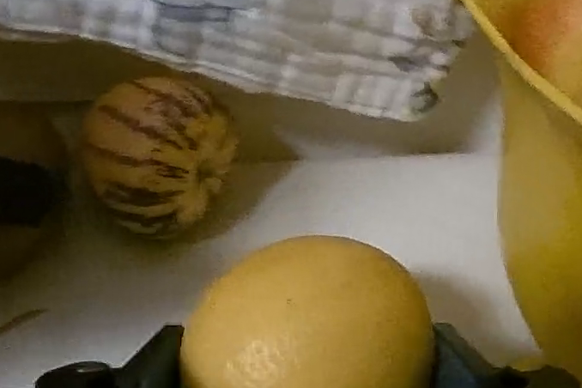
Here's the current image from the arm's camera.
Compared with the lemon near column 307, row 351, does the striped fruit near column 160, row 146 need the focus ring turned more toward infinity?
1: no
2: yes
2
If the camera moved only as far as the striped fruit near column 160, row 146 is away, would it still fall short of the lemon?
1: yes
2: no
2
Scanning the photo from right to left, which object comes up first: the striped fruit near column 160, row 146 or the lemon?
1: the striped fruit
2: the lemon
2
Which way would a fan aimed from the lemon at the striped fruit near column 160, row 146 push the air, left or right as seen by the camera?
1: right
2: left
2
